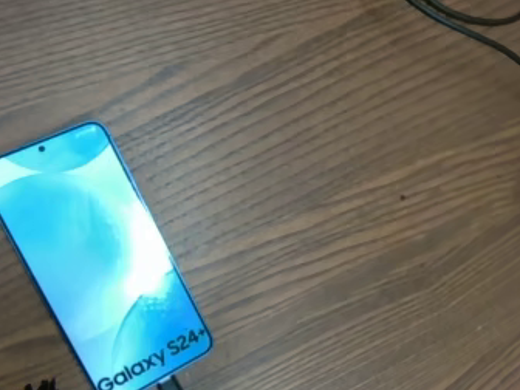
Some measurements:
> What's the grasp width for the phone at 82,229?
approx. 2.9 in
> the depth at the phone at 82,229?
approx. 11.5 in
